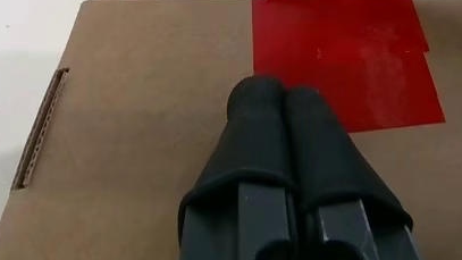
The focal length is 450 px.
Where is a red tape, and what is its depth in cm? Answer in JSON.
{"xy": [353, 43], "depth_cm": 12.8}
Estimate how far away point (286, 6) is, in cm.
13.8
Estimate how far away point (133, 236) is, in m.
0.09
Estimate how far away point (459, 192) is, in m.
0.09
